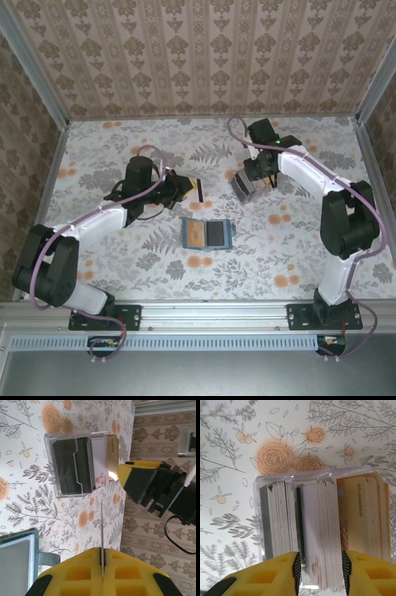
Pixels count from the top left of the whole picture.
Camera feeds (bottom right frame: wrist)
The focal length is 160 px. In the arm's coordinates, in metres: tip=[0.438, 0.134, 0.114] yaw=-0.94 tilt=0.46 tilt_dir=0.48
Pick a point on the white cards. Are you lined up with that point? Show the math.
White cards: at (319, 522)
Going straight down, the gripper lands at: (318, 543)
Gap right in the image ≈ 0.000 m
Gap up in the image ≈ 0.017 m
Image right, in the arm's axes = (cos(yaw), sin(yaw)) = (cos(-0.94), sin(-0.94)) = (0.590, -0.808)
Image up, in the arm's axes = (-sin(yaw), cos(yaw)) = (0.808, 0.590)
Move = gap right × image right + gap up × image up = 0.000 × (0.590, -0.808) + 0.017 × (0.808, 0.590) = (0.014, 0.010) m
New position = tip + move = (0.438, 0.134) + (0.014, 0.010) = (0.452, 0.144) m
Length of the move = √(0.014² + 0.010²) = 0.017 m
Lined up (within 0.02 m)? 0.017 < 0.02, so yes
